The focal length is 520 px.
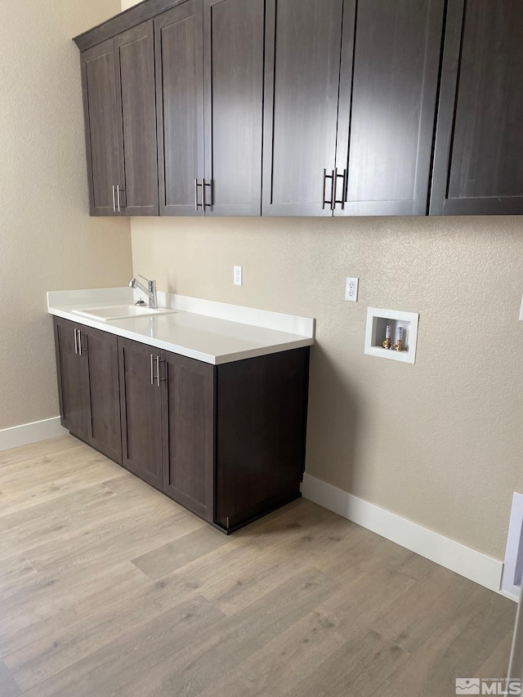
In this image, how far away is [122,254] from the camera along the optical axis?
3.69 metres

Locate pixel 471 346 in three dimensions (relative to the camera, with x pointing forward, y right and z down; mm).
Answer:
(2012, 809, -6)

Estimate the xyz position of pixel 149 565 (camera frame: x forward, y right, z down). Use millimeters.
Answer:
(2195, -470, 912)

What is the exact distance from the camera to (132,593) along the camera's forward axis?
6.65 feet

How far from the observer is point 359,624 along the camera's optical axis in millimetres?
1881

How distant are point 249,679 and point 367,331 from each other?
1424 millimetres

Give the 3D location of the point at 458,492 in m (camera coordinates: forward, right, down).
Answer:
(2.14, 0.81, 0.59)

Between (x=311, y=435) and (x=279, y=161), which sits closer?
(x=279, y=161)

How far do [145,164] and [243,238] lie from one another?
70cm

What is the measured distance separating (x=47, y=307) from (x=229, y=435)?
179cm

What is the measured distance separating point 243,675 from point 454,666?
69cm

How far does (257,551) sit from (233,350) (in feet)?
2.93

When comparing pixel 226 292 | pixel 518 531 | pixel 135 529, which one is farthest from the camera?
pixel 226 292

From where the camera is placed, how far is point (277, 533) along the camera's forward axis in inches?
96.0

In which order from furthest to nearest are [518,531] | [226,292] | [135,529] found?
[226,292] > [135,529] > [518,531]

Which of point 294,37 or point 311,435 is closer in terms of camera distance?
point 294,37

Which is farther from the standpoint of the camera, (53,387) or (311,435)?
(53,387)

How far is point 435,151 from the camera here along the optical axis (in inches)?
68.1

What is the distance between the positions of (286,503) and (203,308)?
124cm

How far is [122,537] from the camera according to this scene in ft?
7.84

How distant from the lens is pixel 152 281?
3.37 metres

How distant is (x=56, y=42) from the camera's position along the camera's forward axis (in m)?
3.17

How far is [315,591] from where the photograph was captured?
2.05m
